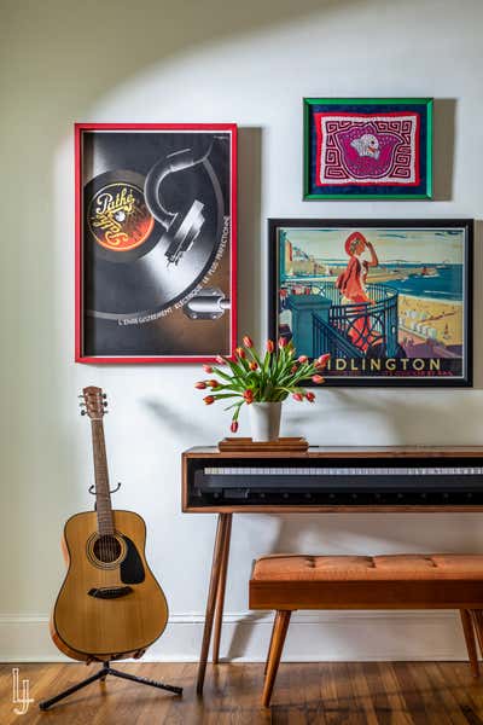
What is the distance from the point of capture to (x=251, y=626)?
2.96m

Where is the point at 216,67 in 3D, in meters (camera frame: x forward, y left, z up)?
(3.01, 0.10, 1.18)

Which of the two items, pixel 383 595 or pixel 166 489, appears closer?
pixel 383 595

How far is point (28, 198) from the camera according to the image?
3020mm

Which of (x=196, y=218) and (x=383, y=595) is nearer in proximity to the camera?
(x=383, y=595)

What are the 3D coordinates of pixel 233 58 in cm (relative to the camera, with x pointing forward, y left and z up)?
(301, 3, 122)

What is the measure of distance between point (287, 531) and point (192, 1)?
215cm

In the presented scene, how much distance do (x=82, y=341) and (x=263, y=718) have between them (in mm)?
1523

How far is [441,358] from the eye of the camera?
2.98 m

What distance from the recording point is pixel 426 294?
2980 mm

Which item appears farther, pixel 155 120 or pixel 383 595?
pixel 155 120

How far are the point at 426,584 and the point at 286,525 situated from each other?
28.0 inches

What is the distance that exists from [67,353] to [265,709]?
1513 mm

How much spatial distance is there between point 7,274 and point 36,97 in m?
0.72

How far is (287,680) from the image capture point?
2.72 metres

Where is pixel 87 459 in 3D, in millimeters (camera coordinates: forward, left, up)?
(3016, 617, -390)

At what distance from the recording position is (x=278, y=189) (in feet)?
9.90

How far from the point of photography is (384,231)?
2992 millimetres

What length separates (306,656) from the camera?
9.62 ft

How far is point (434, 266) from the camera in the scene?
298 cm

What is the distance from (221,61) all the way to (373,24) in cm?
63
